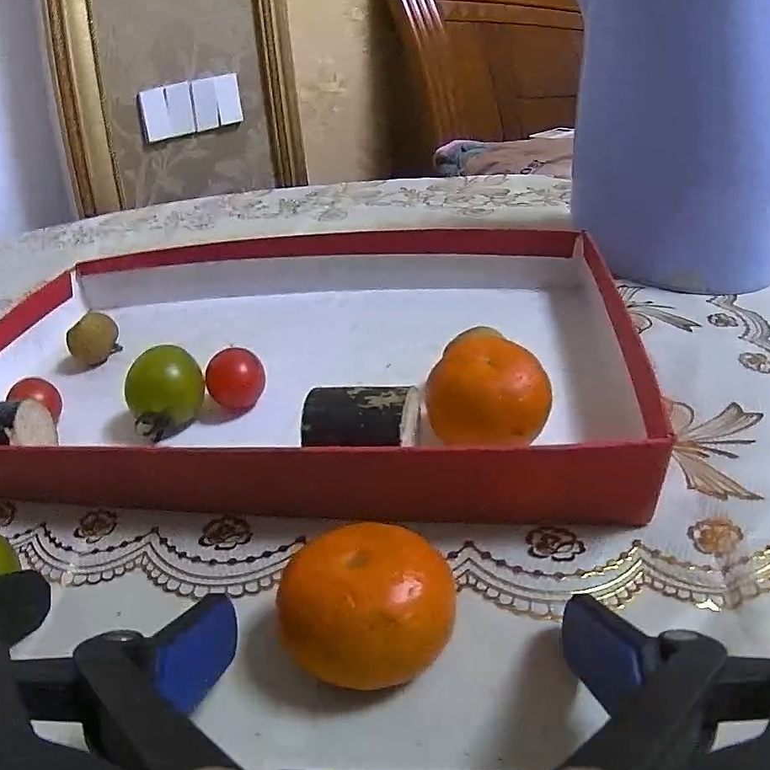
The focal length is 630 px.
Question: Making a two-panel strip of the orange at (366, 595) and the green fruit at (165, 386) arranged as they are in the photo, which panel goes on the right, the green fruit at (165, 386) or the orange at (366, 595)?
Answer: The orange.

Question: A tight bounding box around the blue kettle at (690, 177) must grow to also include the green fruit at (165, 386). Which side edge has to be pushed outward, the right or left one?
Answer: Left.

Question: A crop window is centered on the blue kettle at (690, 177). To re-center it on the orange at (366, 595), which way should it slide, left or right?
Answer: Left.

